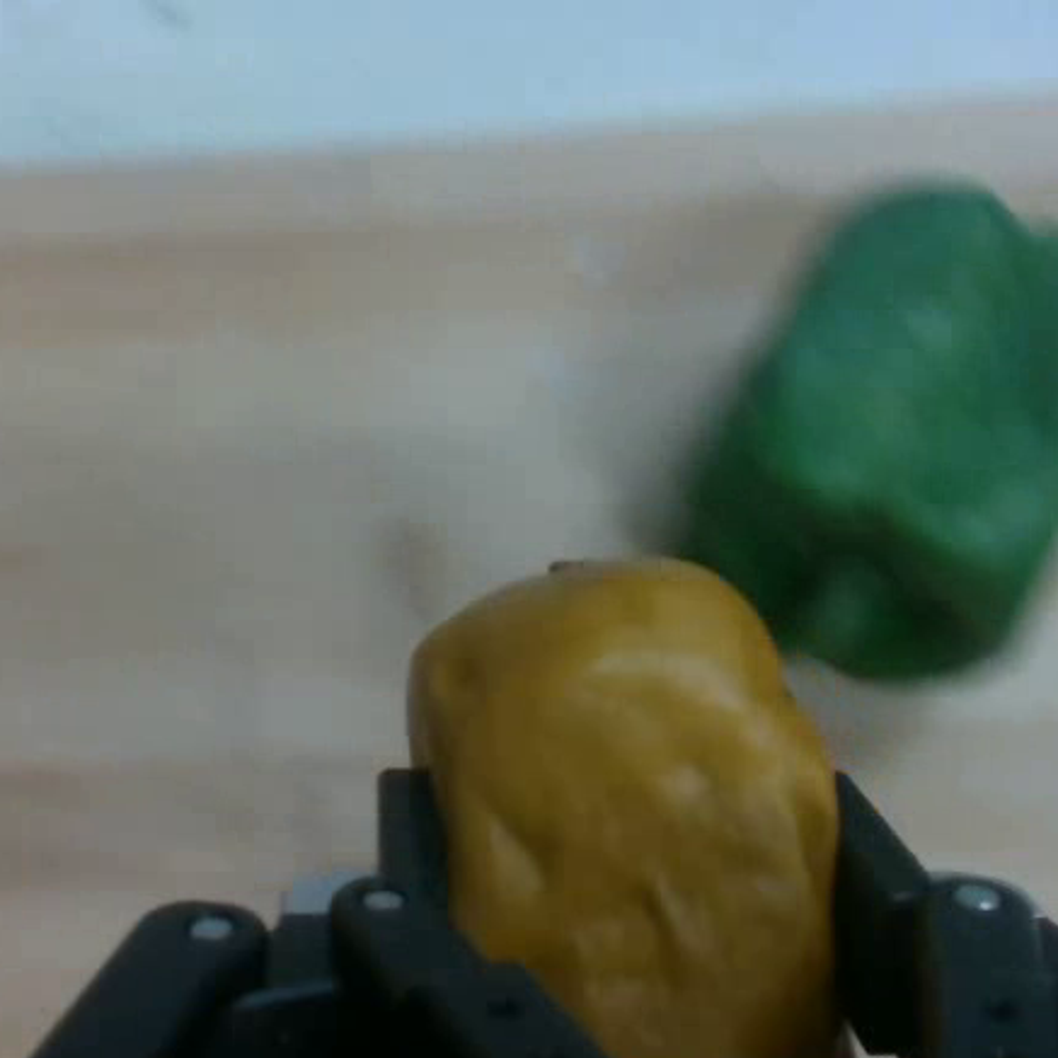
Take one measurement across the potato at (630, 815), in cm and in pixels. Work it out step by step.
Real size ≈ 4.1 cm
Edge pixels: (441, 815), (836, 815)
Size in pixels = 836 - 441 = 395 px
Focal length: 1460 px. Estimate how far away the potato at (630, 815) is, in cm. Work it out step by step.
Depth = focal length × real size / size in pixels = 1460 × 4.1 / 395 = 15.2 cm
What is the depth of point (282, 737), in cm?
30.4
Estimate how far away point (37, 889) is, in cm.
29.9
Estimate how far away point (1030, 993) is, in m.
0.112
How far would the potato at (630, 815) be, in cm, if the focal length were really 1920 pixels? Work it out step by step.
Depth = focal length × real size / size in pixels = 1920 × 4.1 / 395 = 19.9 cm
